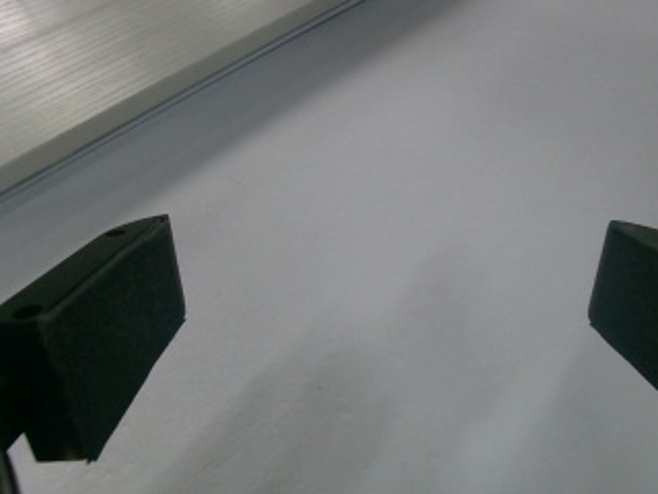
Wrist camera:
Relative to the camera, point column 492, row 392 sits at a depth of 135 millimetres.
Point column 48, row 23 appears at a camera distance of 217 millimetres.
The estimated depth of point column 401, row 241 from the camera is 166 millimetres.
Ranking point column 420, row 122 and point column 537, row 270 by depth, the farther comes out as point column 420, row 122.
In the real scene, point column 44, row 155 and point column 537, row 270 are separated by 188 millimetres, point to point.
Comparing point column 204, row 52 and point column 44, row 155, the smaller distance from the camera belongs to point column 44, row 155.
